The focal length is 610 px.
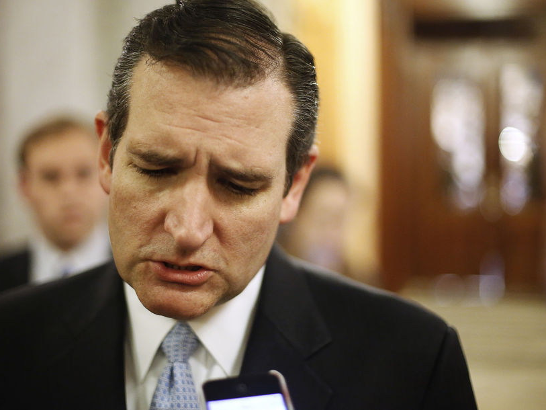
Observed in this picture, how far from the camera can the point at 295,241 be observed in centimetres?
317

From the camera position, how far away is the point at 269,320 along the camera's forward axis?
3.82 feet

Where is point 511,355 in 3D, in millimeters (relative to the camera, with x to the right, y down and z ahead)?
(2130, 1347, 5501)

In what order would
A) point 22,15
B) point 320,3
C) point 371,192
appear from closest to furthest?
point 22,15 → point 320,3 → point 371,192

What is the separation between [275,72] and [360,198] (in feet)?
18.7

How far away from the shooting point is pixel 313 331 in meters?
1.18

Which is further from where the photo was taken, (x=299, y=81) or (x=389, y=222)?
(x=389, y=222)

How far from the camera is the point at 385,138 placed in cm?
708

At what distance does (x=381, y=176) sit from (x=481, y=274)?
227 cm

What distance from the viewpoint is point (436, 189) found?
839 centimetres

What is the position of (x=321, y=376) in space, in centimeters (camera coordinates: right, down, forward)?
(9, 31, 112)

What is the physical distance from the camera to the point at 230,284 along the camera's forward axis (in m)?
0.97

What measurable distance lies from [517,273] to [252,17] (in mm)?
8088

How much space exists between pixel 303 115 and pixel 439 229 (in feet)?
25.2

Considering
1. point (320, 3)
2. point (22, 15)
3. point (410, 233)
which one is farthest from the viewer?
point (410, 233)

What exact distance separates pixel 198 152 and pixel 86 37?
10.5ft

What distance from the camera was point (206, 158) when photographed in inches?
35.8

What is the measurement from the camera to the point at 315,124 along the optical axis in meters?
1.16

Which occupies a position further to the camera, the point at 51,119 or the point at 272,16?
the point at 51,119

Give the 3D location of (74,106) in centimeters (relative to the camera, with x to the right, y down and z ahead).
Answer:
(-120, -59, 370)

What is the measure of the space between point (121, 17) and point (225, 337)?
3.37 meters

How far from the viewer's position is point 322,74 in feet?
19.5

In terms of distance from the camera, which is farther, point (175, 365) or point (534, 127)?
point (534, 127)
